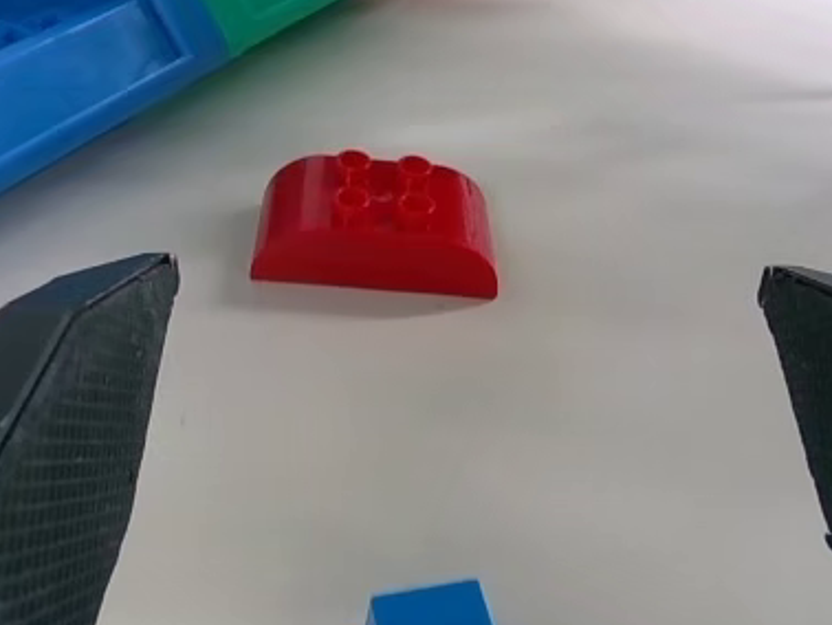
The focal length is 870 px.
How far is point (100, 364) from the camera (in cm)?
7.8
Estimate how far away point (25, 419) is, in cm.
6.4
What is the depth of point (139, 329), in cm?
8.9
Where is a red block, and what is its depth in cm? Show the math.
Location: (353, 218)
Opposite edges: (262, 211), (486, 230)
Span in the image = √((486 - 262)² + (230 - 211)²) = 225 px
Real span ≈ 5.7 cm
Depth = focal length · real span / span in the image = 870 · 5.7 / 225 = 22.0 cm
